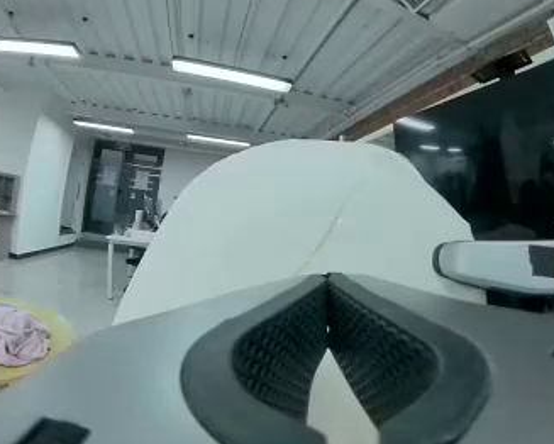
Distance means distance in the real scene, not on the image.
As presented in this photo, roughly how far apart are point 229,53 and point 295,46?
0.770 metres

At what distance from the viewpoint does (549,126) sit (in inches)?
19.92

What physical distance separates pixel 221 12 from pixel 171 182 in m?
3.720

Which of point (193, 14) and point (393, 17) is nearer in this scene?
point (393, 17)

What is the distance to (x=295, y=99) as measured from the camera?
320.9 centimetres

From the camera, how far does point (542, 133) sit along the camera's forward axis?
532 mm

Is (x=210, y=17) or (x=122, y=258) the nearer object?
(x=210, y=17)

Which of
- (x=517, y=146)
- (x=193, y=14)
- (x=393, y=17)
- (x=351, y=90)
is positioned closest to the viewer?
(x=517, y=146)

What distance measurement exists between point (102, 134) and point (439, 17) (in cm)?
617.5

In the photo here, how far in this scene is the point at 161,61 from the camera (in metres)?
2.664

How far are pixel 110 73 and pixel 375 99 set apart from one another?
3463 millimetres

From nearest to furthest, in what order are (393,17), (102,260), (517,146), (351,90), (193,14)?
(517,146)
(393,17)
(193,14)
(351,90)
(102,260)

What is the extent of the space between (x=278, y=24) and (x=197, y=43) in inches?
37.75

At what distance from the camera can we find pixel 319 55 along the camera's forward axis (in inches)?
90.83

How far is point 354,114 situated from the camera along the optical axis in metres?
3.091

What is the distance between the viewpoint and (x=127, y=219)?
365.3 cm

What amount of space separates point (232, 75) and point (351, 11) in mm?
1281

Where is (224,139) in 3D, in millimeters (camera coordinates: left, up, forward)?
(1042, 1535, 4750)

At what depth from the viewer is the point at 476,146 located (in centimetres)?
76.2

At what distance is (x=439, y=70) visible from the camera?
5.731 feet

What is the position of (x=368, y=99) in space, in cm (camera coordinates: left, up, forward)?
(-116.5, 156.6, 287.7)

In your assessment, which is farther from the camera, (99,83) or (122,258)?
(122,258)

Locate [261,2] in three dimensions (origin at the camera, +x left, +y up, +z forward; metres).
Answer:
(0.204, 1.794, 1.644)
